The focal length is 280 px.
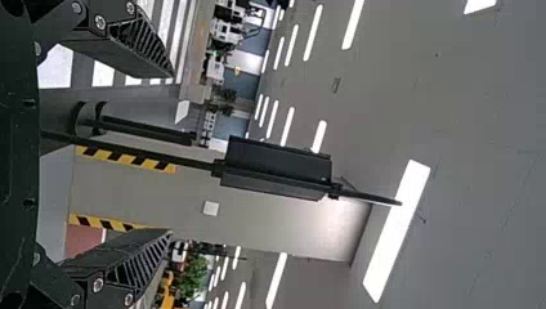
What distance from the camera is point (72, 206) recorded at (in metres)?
2.22

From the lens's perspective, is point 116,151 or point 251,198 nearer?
point 116,151

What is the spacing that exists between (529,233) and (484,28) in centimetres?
134.4

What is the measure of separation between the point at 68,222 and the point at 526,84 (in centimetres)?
336.7

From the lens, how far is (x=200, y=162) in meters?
1.60

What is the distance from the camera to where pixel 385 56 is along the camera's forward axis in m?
3.02

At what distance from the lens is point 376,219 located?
2577mm

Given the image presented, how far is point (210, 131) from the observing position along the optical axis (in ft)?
28.79

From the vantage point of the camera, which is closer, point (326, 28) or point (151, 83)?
point (151, 83)

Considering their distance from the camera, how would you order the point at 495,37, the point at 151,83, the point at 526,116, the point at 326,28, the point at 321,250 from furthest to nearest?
the point at 326,28 > the point at 151,83 > the point at 321,250 > the point at 495,37 > the point at 526,116

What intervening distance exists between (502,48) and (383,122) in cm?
119.6

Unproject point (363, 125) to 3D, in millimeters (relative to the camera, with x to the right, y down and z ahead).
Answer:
(1030, -314, 3185)

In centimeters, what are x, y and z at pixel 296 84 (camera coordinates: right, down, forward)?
(54.1, -160.6, 651.3)

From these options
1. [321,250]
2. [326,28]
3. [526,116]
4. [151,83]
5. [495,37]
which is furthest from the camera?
[326,28]

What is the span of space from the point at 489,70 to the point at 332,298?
2.59m

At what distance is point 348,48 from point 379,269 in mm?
3017

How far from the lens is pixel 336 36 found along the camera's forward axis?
4589mm

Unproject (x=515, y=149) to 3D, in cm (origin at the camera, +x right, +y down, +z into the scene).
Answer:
(133.4, -1.6, 152.1)

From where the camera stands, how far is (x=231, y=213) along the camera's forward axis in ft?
8.05

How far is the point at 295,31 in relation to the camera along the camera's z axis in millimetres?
7758

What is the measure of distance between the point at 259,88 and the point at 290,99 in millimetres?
2651

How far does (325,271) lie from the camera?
10.989ft

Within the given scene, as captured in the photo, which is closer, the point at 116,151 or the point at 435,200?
the point at 116,151
